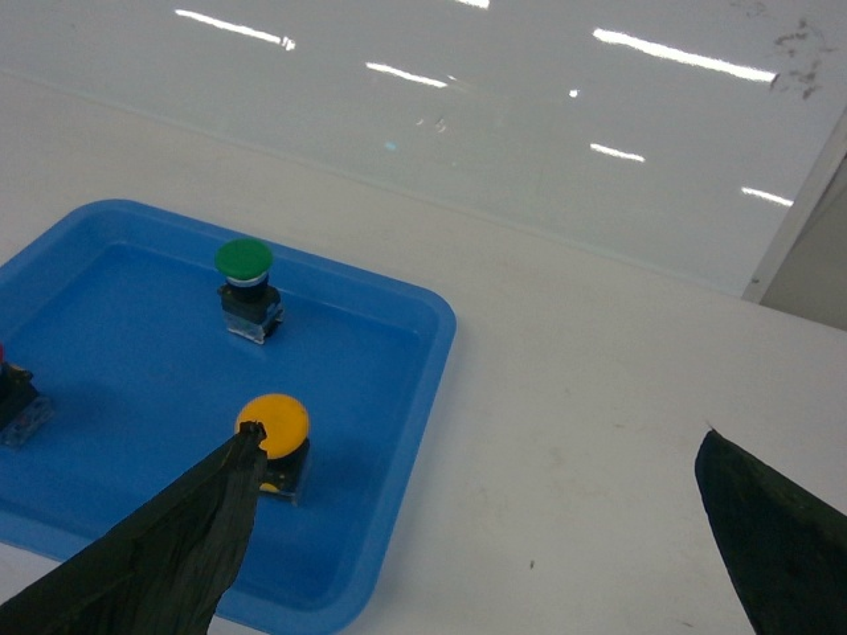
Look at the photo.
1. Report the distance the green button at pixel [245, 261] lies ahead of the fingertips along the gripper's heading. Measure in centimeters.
25.0 cm in the pointing direction.
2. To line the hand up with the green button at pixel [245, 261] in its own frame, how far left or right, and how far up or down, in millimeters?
It's 137 mm left and 65 mm down.
